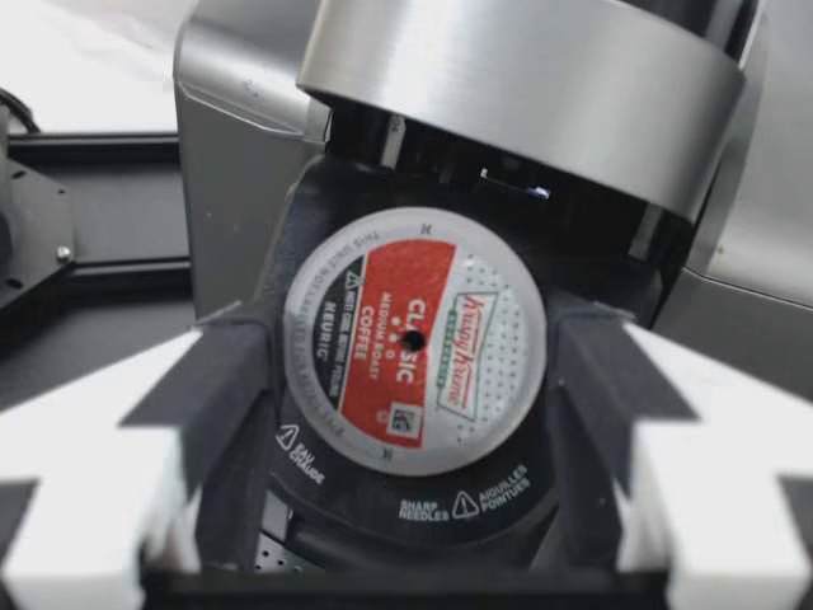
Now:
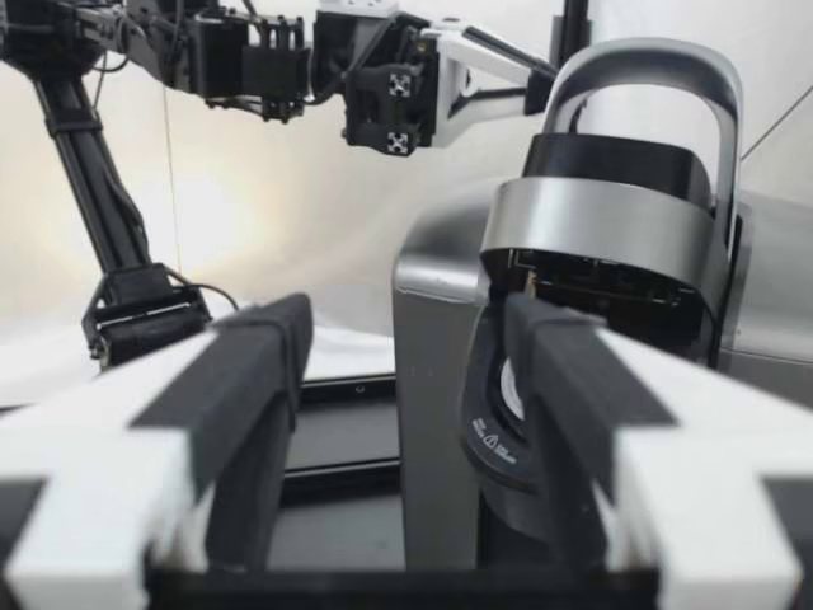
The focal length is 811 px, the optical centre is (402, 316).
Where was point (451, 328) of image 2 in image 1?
[267, 168]
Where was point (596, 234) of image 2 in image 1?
[526, 99]
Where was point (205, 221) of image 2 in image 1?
out of view
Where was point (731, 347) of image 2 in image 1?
[702, 271]
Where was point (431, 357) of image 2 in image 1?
[236, 204]
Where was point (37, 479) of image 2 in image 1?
on the gripper
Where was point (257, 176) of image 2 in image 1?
out of view
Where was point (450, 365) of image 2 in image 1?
[264, 220]
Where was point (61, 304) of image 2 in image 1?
out of view
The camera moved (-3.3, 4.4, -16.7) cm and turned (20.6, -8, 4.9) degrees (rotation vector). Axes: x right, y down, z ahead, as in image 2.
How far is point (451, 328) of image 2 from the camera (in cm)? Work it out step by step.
Same point in image 1: (267, 168)
Lens distortion: small
Corrected for the turn = (267, 168) rotated by (-20.6, 8, -4.9) degrees = (383, 470)
Disparity in y = 470 - 328 = 142 px
Pixels from centre = 470 - 316 = 154 px
Depth = (focal length * move down - pixels from centre * move ahead) / disparity = (811 * 4.4 - 154 * (-16.7)) / 142 = (3568.4 - (-2571.8)) / 142 = 6140.2 / 142 = 43.2 cm
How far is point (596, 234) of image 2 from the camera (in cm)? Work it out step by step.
Same point in image 1: (526, 99)
Lens distortion: small
Corrected for the turn = (526, 99) rotated by (-20.6, 8, -4.9) degrees = (633, 379)
Disparity in y = 379 - 234 = 145 px
Pixels from centre = 379 - 316 = 63 px
Depth = (focal length * move down - pixels from centre * move ahead) / disparity = (811 * 4.4 - 63 * (-16.7)) / 145 = (3568.4 - (-1052.1)) / 145 = 4620.5 / 145 = 31.9 cm
